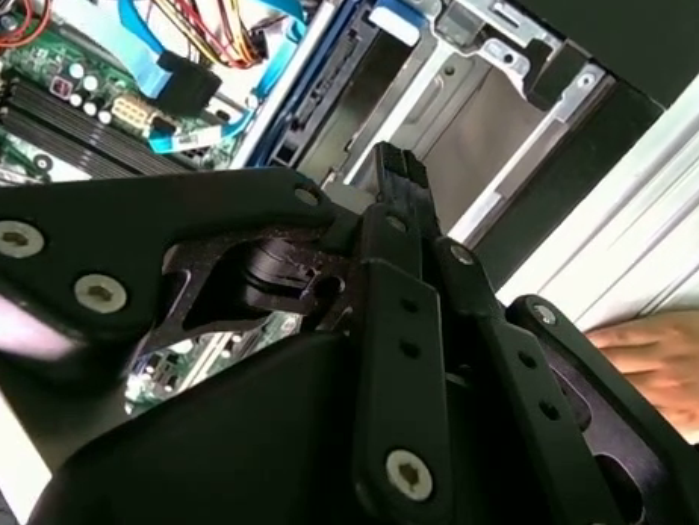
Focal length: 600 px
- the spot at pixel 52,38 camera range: 33.1 centimetres
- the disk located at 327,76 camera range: 20.3 centimetres
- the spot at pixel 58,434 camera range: 7.0 centimetres
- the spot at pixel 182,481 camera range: 6.2 centimetres
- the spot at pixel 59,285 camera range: 7.0 centimetres
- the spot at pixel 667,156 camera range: 37.6 centimetres
